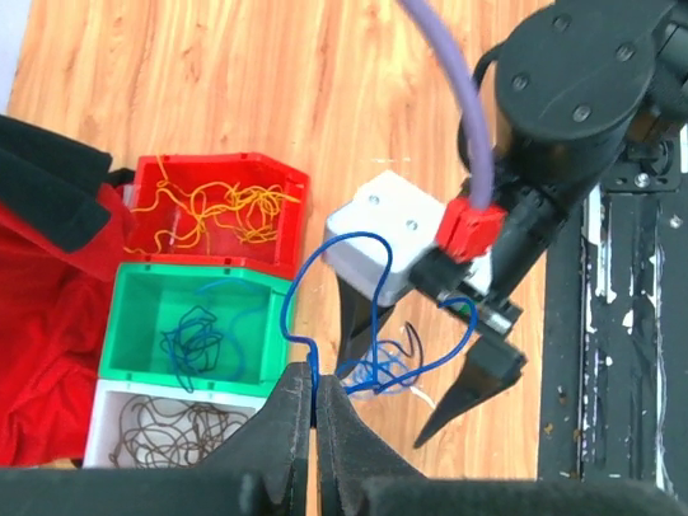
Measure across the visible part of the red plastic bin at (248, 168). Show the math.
True span ≈ 18.7 cm
Edges: (132, 200), (305, 220)
Apparent span = √((305 - 132)² + (220 - 200)²) = 174 px
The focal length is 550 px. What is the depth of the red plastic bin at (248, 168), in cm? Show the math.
Depth = focal length × true span / apparent span = 550 × 18.7 / 174 = 59.1 cm
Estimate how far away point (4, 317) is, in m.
0.546
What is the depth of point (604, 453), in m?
0.504
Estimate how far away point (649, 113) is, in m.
0.276
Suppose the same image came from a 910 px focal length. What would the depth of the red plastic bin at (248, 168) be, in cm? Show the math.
Depth = focal length × true span / apparent span = 910 × 18.7 / 174 = 97.8 cm
